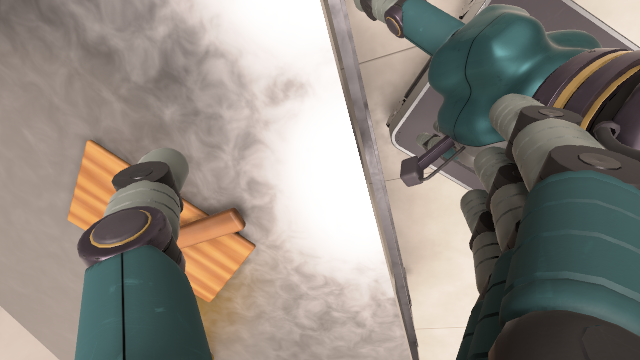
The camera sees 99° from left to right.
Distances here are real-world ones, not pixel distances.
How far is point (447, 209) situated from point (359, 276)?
1055 mm

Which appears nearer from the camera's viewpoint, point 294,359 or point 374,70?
point 294,359

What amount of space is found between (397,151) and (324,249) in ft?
3.014

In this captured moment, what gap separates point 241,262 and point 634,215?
2.122 ft

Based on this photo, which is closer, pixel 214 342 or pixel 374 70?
pixel 214 342

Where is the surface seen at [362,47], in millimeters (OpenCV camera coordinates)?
(183, -572, 1191)

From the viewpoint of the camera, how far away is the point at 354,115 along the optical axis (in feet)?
4.365

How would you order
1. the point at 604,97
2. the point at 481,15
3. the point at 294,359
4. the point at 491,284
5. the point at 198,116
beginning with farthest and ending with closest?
the point at 294,359, the point at 198,116, the point at 481,15, the point at 604,97, the point at 491,284

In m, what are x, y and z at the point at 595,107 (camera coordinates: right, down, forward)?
(0.160, -0.042, 0.160)

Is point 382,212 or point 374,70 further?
point 374,70

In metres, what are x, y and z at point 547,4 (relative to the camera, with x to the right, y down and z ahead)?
(0.671, -0.517, 0.813)

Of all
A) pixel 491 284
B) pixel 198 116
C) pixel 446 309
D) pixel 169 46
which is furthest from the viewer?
pixel 446 309

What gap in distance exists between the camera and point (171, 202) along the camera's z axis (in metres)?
0.155

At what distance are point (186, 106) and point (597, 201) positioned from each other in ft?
1.769

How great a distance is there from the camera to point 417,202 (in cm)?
149.1

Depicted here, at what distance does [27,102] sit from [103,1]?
11.37 inches

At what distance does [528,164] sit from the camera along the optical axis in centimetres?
11.9

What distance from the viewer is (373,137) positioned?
1114mm

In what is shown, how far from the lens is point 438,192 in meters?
1.445

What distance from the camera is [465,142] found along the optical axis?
24.4cm

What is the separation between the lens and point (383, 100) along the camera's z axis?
50.30 inches

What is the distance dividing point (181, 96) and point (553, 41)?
505 mm

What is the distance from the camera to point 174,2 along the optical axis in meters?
0.417
